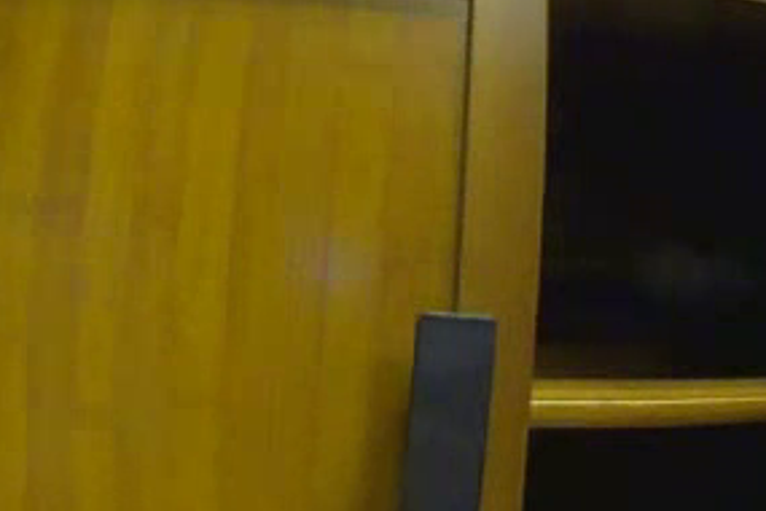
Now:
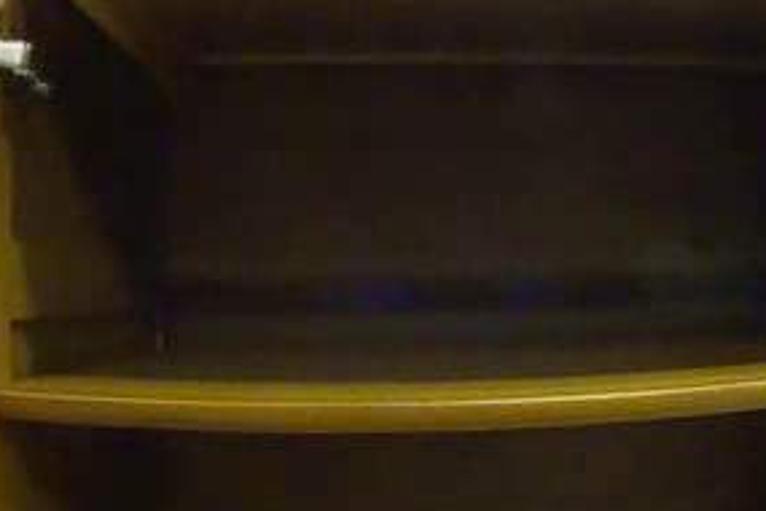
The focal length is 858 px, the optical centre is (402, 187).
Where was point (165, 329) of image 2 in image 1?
hidden
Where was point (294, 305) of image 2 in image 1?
hidden
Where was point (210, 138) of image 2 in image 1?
hidden
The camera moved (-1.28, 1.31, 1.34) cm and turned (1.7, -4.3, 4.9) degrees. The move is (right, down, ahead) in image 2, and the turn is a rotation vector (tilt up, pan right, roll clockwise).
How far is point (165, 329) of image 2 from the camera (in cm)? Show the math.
Match in image 1: hidden, so can't triangulate
Depth ≈ 67.6 cm
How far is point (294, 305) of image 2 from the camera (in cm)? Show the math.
Match in image 1: hidden, so can't triangulate
Depth ≈ 68.8 cm
